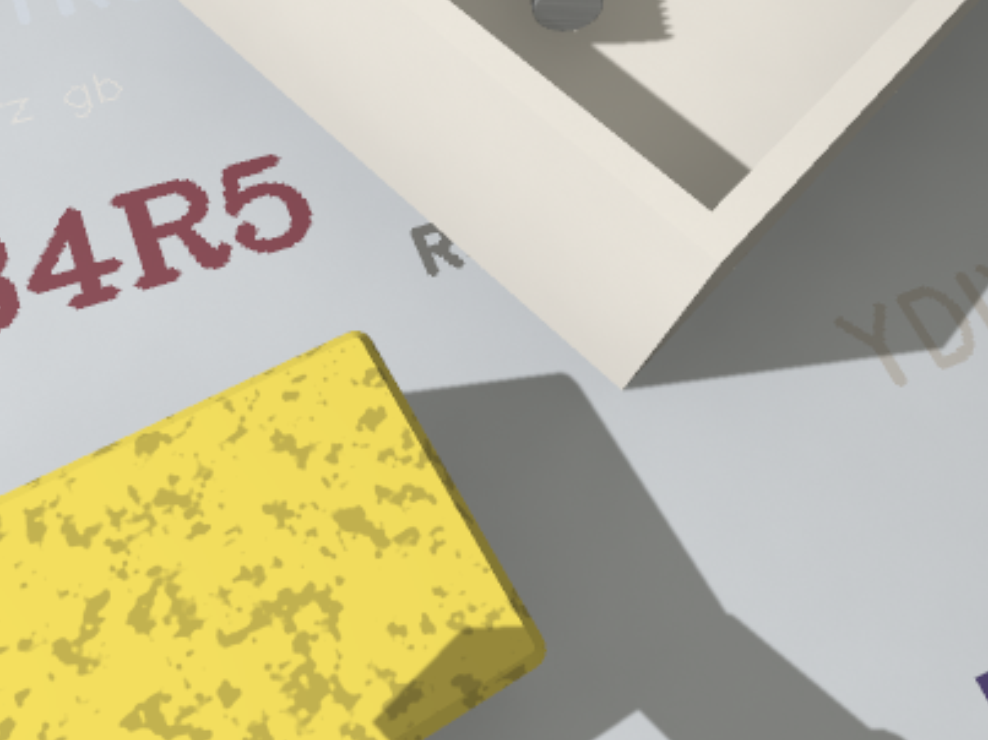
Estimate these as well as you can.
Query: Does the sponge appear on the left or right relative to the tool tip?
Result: left
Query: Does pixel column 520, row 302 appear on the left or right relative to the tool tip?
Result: right
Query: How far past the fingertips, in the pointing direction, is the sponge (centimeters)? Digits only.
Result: 4.0
